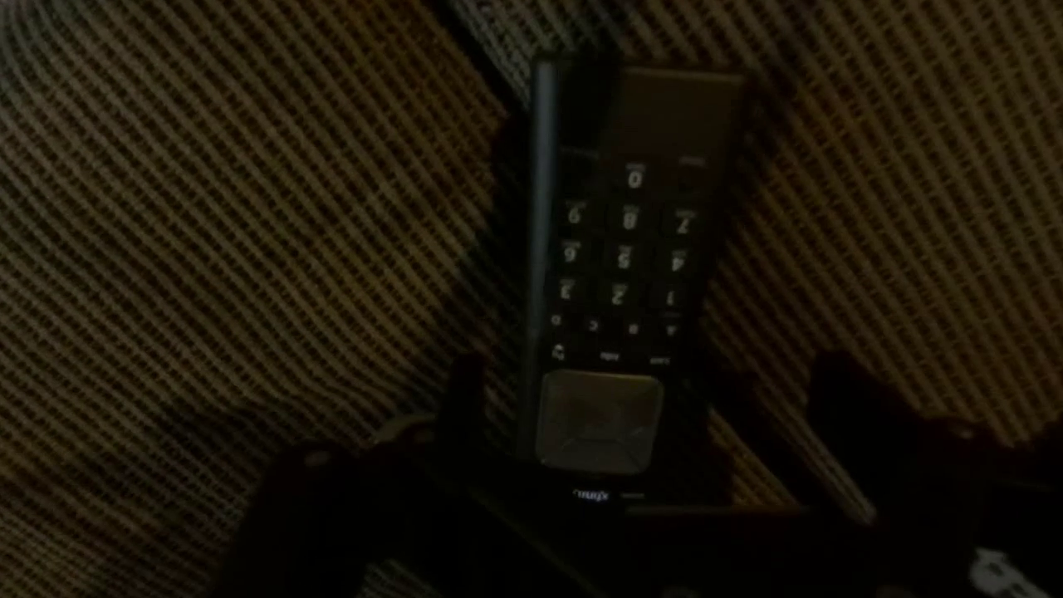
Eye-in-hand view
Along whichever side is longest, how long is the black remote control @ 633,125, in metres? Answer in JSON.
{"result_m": 0.109}
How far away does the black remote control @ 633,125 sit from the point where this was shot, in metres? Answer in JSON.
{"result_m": 0.142}
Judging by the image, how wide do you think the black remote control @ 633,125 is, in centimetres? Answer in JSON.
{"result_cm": 4.5}
